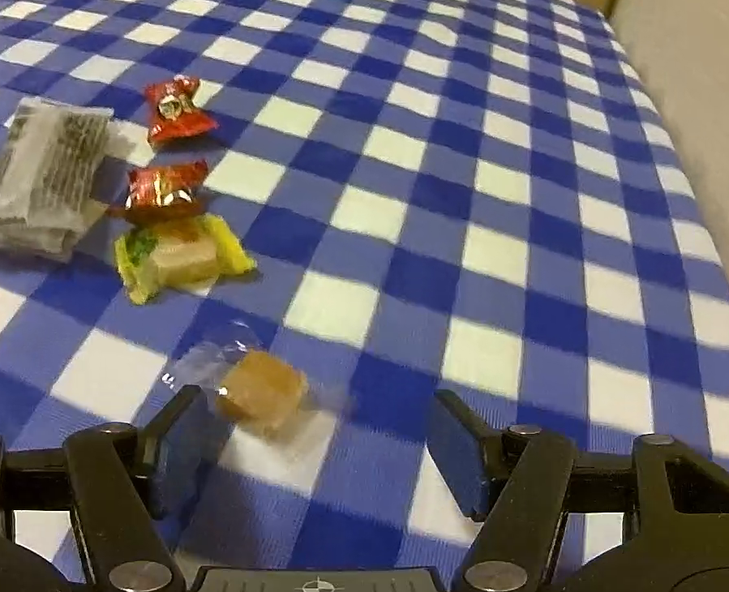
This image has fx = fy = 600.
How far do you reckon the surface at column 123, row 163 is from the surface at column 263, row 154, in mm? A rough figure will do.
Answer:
62 mm
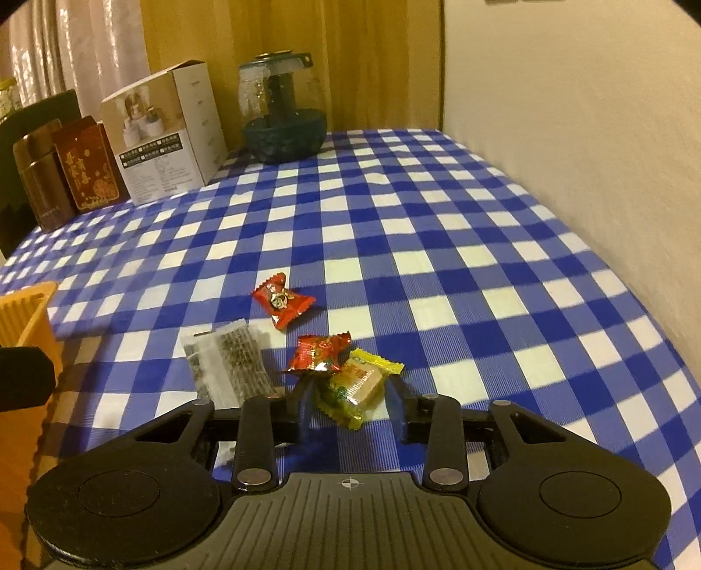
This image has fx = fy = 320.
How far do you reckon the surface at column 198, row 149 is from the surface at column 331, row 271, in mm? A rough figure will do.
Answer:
309 mm
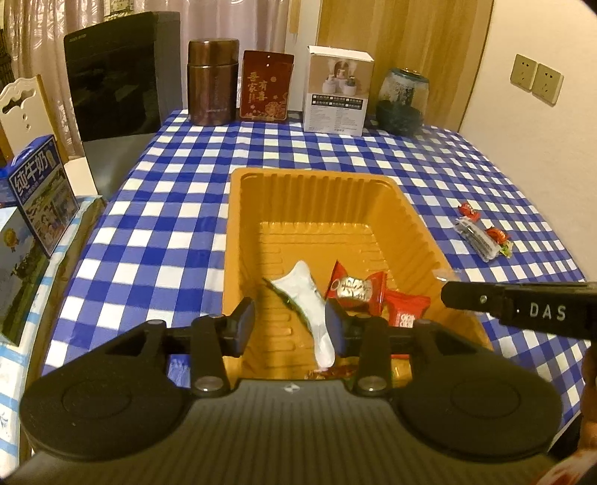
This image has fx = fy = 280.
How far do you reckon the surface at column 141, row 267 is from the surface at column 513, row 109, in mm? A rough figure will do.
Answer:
874 mm
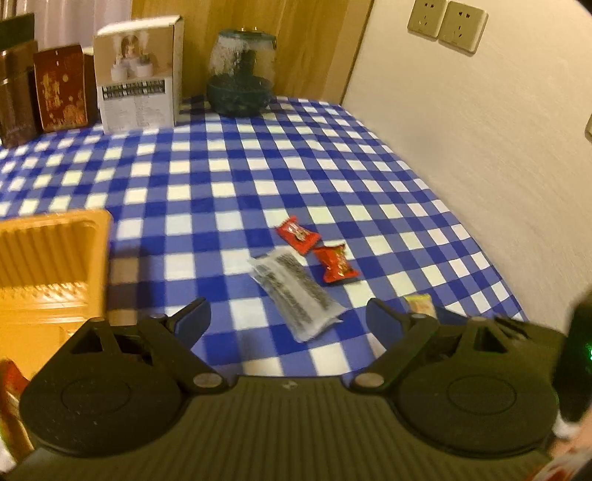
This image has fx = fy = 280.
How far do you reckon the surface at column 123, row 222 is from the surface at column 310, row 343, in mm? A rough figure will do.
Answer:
228 mm
